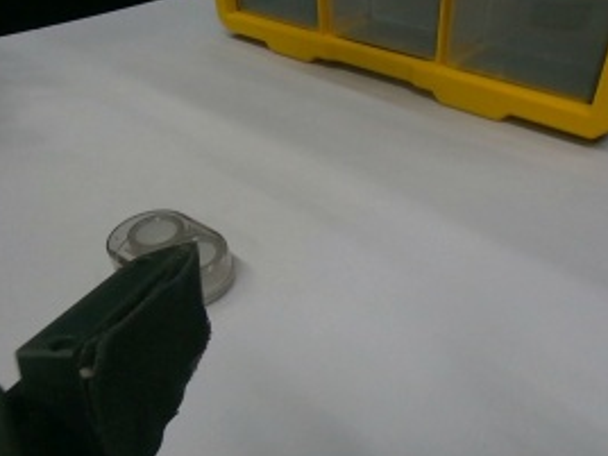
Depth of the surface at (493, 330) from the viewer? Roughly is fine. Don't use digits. Twenty centimetres.
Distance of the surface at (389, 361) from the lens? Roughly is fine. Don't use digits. Twenty centimetres.
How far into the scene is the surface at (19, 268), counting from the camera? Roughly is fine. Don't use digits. Twenty-seven centimetres.
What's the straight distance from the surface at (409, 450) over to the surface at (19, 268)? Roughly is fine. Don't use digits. Twenty-one centimetres.
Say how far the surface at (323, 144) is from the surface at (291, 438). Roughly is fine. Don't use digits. Twenty-one centimetres.
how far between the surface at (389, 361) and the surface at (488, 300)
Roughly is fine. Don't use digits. Six centimetres.
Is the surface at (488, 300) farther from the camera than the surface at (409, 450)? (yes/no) Yes.
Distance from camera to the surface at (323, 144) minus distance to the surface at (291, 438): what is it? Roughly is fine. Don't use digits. Seventeen centimetres.
